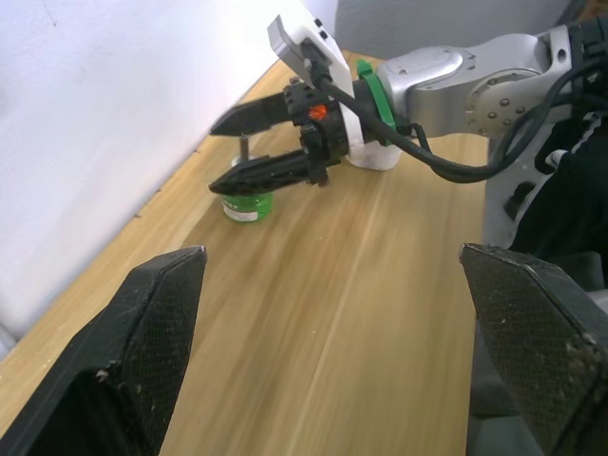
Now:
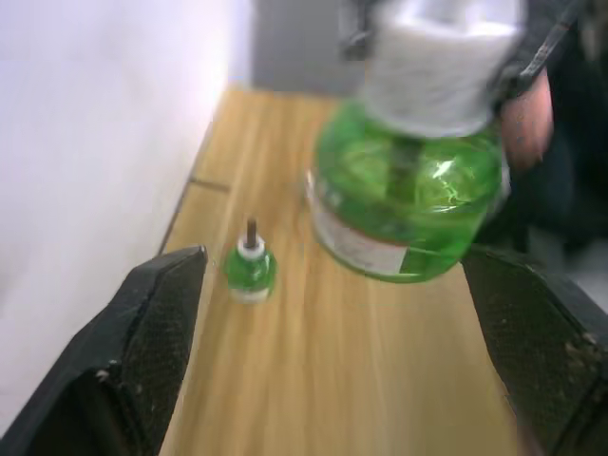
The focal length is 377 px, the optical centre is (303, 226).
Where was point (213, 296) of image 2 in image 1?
[207, 211]
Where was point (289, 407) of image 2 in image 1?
[238, 318]
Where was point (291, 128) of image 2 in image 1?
hidden
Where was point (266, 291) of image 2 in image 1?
[257, 213]
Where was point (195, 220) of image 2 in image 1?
[215, 147]
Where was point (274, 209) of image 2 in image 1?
hidden
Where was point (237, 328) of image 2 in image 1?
[217, 241]
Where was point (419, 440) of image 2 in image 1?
[354, 383]
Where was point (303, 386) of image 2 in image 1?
[258, 304]
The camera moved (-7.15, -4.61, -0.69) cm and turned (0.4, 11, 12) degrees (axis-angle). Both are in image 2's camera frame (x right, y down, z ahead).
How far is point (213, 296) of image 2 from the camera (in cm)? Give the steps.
Same point in image 1: (207, 211)
Lens distortion: small
Without the rotation = (207, 211) rotated by (-0.4, -11, -12) degrees = (125, 242)
Shift in x = 125 − 213 = -88 px
Pixels from centre = 125 − 303 = -178 px
Depth = (focal length × move right − pixels from centre × move ahead) / shift = (377 × (-7.15) − (-178) × (-0.69)) / (-88) = (-2695.55 − 122.82) / (-88) = -2818.37 / (-88) = 32.0 cm
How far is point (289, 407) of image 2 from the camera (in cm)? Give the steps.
Same point in image 1: (238, 318)
Lens distortion: small
Without the rotation = (238, 318) rotated by (-0.4, -11, -12) degrees = (183, 345)
Shift in x = 183 − 289 = -106 px
Pixels from centre = 183 − 303 = -120 px
Depth = (focal length × move right − pixels from centre × move ahead) / shift = (377 × (-7.15) − (-120) × (-0.69)) / (-106) = (-2695.55 − 82.8) / (-106) = -2778.35 / (-106) = 26.2 cm
